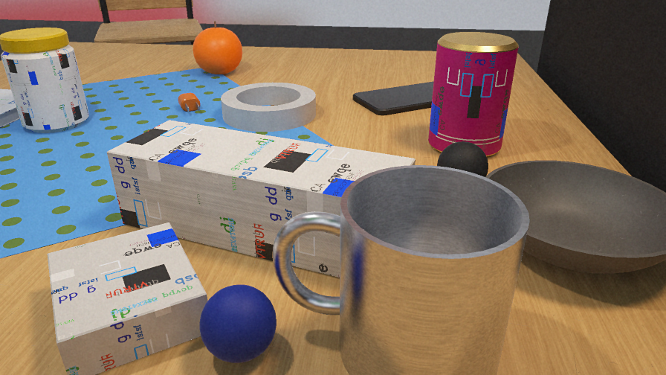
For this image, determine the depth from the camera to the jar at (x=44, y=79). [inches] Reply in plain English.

The estimated depth of the jar at (x=44, y=79) from the camera is 20.7 inches.

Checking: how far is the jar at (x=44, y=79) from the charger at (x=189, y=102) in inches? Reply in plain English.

From the jar at (x=44, y=79) to the charger at (x=189, y=102) it is 6.1 inches.

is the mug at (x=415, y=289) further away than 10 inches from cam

No.

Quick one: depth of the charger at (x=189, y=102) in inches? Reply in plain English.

Relative to the camera, the charger at (x=189, y=102) sits at a depth of 24.1 inches.

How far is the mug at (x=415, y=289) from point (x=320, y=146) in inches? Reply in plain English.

As the crow flies, the mug at (x=415, y=289) to point (x=320, y=146) is 7.1 inches.

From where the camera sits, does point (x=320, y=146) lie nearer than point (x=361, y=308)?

No.

